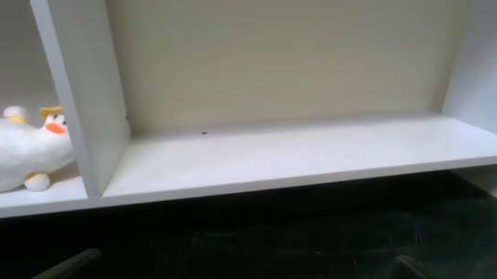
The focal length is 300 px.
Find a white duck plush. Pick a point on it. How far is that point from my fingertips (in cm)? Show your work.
Where the fingertips would meet: pixel (248, 257), depth ≈ 9.9 cm
White duck plush: pixel (9, 155), depth ≈ 28.4 cm
Forward = object depth - fingertip depth = 28.4 - 9.9 = 18.5 cm
Right of the fingertips ≈ -23.0 cm
Down from the fingertips ≈ -4.1 cm
Distance = √(forward² + right² + down²) = √(18.5² + (-23.0)² + (-4.1)²) = 29.8 cm
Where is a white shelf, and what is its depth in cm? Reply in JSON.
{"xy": [304, 155], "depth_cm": 37.4}
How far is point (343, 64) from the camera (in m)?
0.47
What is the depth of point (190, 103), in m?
0.46
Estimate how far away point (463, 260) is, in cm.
32.5
